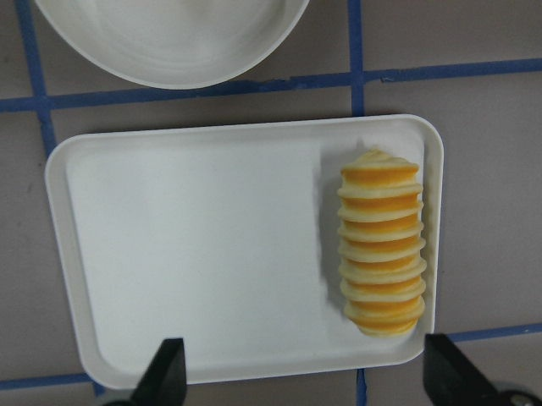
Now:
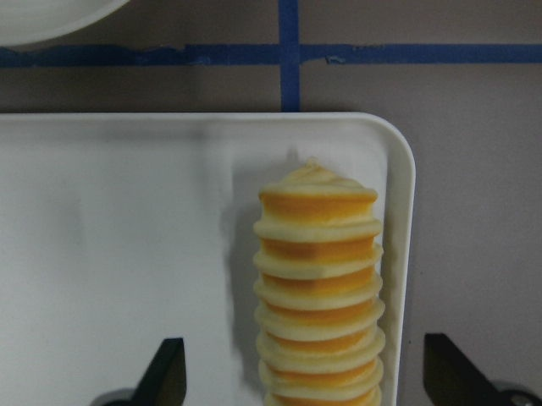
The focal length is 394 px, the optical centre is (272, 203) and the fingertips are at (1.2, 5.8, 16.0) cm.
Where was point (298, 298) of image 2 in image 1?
[370, 234]
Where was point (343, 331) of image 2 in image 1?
[399, 255]
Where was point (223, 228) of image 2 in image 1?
[314, 195]
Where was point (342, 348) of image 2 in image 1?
[399, 266]
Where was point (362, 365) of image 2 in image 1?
[412, 279]
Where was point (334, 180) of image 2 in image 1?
[390, 159]
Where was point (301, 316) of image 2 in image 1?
[372, 246]
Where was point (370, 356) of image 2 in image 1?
[417, 273]
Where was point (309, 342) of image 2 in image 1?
[377, 263]
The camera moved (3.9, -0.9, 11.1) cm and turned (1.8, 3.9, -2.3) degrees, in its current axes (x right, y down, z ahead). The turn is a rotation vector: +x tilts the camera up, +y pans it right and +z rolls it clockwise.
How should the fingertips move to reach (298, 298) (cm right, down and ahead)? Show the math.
Same point in image 1: (370, 234)
Lens distortion: small
Without the rotation = (370, 234) rotated by (-1.8, -3.9, 2.3) degrees = (341, 249)
Disparity in y = 249 - 298 = -49 px
Pixels from centre = 249 - 203 = 46 px
Depth = (focal length * move down - pixels from centre * move ahead) / disparity = (394 * (-0.9) - 46 * 11.1) / (-49) = (-354.6 - 510.6) / (-49) = -865.2 / (-49) = 17.7 cm
Right of the camera = (x - centre x) * depth / focal length = (298 - 272) * 17.7 / 394 = 1.2 cm
Down from the camera = (y - centre y) * depth / focal length = (298 - 203) * 17.7 / 394 = 4.3 cm
Offset = (right, down, depth) - fingertips = (1.2, 4.3, 17.7) - (1.2, 5.8, 16.0) = (0.0, -1.5, 1.7) cm
Would closing now pinch that exact spot? no
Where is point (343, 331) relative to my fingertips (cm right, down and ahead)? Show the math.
Same point in image 1: (399, 255)
Lens distortion: small
Without the rotation = (399, 255) rotated by (-1.8, -3.9, 2.3) degrees = (368, 271)
Disparity in y = 271 - 331 = -60 px
Pixels from centre = 271 - 203 = 68 px
Depth = (focal length * move down - pixels from centre * move ahead) / disparity = (394 * (-0.9) - 68 * 11.1) / (-60) = (-354.6 - 754.8) / (-60) = -1109.4 / (-60) = 18.5 cm
Right of the camera = (x - centre x) * depth / focal length = (343 - 272) * 18.5 / 394 = 3.3 cm
Down from the camera = (y - centre y) * depth / focal length = (331 - 203) * 18.5 / 394 = 6.0 cm
Offset = (right, down, depth) - fingertips = (3.3, 6.0, 18.5) - (1.2, 5.8, 16.0) = (2.1, 0.2, 2.5) cm
Would closing now pinch that exact spot? no
